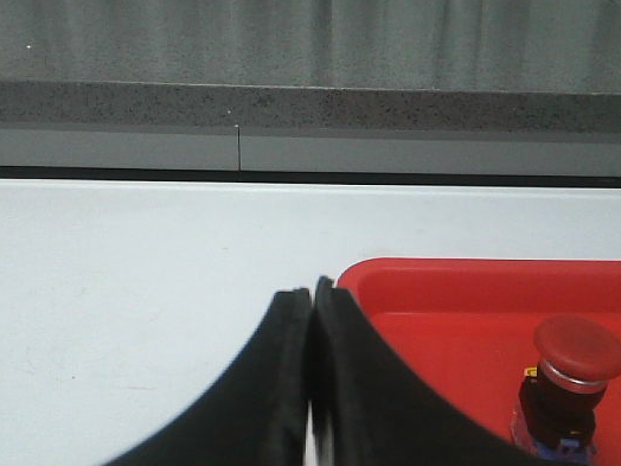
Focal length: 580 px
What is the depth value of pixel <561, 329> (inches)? roughly 10.5 in
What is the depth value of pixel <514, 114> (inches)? roughly 20.4 in
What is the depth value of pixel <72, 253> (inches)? roughly 17.7 in
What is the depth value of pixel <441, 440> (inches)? roughly 2.7 in
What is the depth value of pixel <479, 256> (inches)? roughly 18.1 in
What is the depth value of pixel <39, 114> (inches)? roughly 20.3 in
